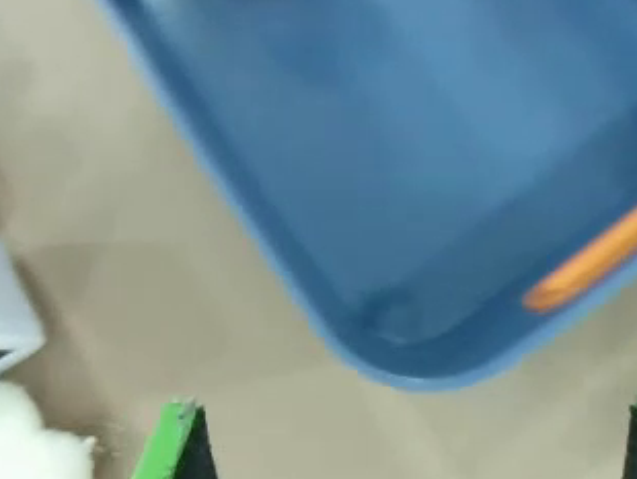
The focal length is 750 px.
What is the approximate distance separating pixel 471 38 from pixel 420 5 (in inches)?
1.05

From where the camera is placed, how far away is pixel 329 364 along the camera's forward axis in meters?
0.30

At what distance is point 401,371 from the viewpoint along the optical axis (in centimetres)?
21.7

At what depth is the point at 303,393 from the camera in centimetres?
30.4

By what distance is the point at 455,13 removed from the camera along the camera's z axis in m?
0.31

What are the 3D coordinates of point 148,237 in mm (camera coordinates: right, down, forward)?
(-72, -1, 313)

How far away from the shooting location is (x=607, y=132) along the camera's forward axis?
0.988ft

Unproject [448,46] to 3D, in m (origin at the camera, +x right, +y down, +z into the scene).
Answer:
(0.055, -0.083, 0.309)

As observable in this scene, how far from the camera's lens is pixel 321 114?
30.9 centimetres

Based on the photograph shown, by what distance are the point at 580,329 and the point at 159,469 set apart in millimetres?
225

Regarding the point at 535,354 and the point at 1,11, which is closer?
the point at 535,354

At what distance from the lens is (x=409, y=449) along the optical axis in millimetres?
300

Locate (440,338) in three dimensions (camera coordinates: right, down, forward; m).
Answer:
(0.048, 0.039, 0.292)

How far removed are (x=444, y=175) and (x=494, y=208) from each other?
25 millimetres

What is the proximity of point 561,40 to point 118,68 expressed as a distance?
0.646 ft

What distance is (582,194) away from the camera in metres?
0.30

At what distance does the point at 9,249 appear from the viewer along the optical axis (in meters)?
0.32

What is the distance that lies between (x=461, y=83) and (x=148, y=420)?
0.20 meters

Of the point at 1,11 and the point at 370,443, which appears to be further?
the point at 1,11

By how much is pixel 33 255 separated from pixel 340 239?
0.14 meters
